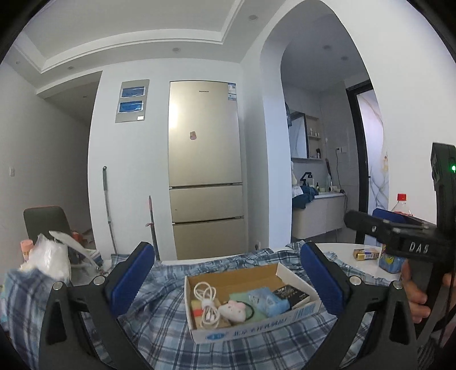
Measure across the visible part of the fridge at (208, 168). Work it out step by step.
True span ≈ 51.8 cm
Opposite edges: (168, 171), (241, 166)
Span in pixels = √((241 - 168)² + (171 - 166)²) = 73 px
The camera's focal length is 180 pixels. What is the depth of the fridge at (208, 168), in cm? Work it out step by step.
Distance = focal length · true span / span in pixels = 180 · 51.8 / 73 = 127.7 cm
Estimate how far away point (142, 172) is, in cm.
153.7
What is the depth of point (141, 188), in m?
1.542
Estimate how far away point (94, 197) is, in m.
1.398
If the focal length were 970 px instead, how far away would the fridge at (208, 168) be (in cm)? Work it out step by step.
Distance = focal length · true span / span in pixels = 970 · 51.8 / 73 = 688.3 cm
